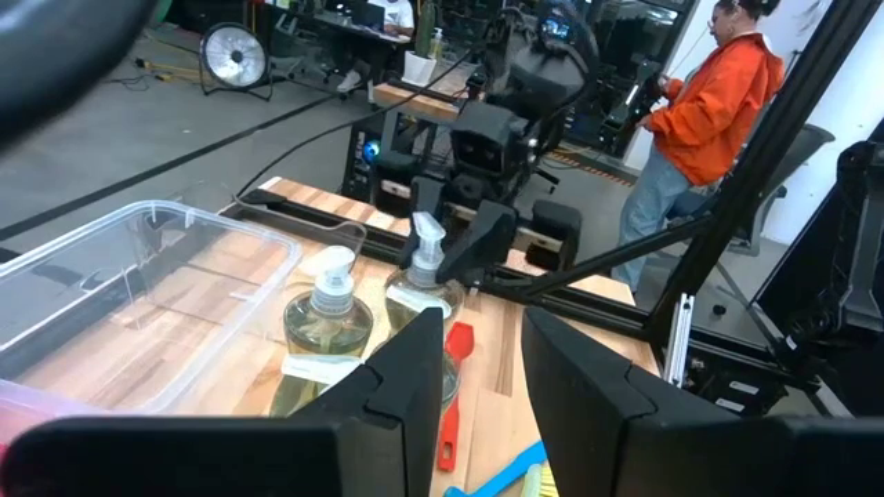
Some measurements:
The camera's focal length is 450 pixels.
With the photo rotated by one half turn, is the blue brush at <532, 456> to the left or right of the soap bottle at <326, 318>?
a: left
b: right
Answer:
a
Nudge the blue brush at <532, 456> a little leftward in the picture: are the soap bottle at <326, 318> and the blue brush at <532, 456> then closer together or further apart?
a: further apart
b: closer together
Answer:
b
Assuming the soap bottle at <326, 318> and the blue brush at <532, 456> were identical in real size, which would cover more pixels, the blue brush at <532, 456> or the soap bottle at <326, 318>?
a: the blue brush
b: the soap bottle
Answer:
b
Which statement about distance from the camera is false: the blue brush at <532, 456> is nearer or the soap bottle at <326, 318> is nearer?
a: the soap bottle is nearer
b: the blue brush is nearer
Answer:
b
